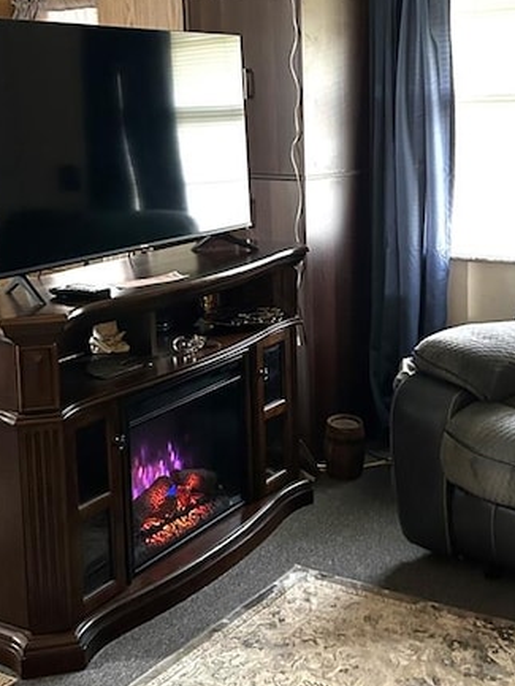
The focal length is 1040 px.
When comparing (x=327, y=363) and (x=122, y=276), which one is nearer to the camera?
(x=122, y=276)

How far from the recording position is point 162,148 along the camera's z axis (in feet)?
10.5

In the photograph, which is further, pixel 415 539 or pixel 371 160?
pixel 371 160

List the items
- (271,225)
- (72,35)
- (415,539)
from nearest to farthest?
(72,35) → (415,539) → (271,225)

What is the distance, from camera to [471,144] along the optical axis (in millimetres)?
4161

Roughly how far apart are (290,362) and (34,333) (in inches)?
50.5

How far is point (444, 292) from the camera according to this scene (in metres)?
4.17

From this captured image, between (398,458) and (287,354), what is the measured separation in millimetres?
593

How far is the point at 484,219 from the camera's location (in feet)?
13.8

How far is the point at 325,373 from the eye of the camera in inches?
162

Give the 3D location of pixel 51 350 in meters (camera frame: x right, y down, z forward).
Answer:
(-0.52, 0.02, 2.66)

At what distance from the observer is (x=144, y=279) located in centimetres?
311

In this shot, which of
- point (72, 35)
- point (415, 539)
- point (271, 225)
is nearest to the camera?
point (72, 35)

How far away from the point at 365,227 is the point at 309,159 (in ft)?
1.78

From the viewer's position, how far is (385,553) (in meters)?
3.40

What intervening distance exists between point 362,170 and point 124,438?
5.96 feet

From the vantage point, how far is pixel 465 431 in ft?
10.3

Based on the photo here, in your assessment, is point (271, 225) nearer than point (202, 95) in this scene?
No

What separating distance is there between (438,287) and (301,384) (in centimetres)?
70

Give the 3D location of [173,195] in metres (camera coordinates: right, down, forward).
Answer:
(-0.27, -0.47, 3.28)

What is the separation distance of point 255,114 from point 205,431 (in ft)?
4.14

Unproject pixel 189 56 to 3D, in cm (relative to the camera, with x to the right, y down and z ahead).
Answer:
(-22, -93, 331)

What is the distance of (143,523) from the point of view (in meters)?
3.19
